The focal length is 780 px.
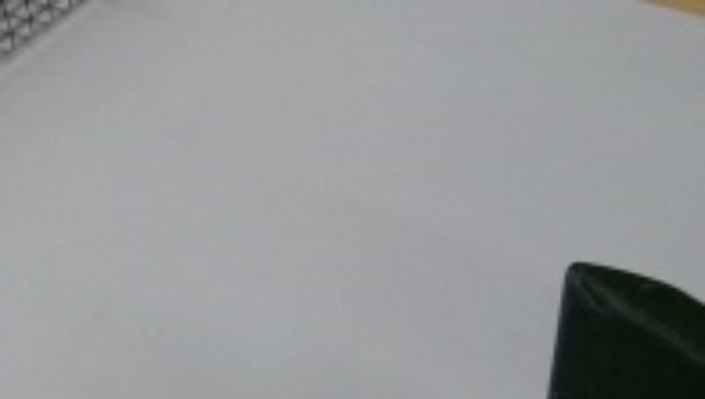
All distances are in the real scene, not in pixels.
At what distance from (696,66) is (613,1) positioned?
0.051 m

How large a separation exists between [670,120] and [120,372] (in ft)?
0.723

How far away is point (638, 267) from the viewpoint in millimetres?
262

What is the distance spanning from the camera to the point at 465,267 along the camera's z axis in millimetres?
257

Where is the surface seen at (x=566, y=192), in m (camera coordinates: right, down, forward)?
(0.071, -0.002, 0.285)

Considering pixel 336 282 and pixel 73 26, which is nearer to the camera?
pixel 336 282

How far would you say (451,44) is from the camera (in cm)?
34.5

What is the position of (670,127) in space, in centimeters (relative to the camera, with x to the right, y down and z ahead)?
(11.3, -2.5, 31.3)

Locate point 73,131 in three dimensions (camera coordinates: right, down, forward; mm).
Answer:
(-108, -27, 292)

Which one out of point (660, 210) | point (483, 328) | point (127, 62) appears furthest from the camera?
point (127, 62)

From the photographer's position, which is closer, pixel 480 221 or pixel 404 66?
pixel 480 221

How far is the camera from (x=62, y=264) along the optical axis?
0.244 m

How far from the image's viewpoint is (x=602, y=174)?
11.50 inches

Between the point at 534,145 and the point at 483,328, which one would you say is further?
the point at 534,145

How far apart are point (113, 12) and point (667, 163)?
236mm

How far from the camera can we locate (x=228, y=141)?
0.293 meters

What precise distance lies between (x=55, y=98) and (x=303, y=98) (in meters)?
0.100

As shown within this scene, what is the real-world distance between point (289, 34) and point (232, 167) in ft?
0.282

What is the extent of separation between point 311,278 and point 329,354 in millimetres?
29

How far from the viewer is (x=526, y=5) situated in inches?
14.46

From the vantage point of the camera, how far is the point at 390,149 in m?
0.295

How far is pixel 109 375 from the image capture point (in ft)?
0.712

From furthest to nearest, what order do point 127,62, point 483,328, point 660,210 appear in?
point 127,62 > point 660,210 > point 483,328
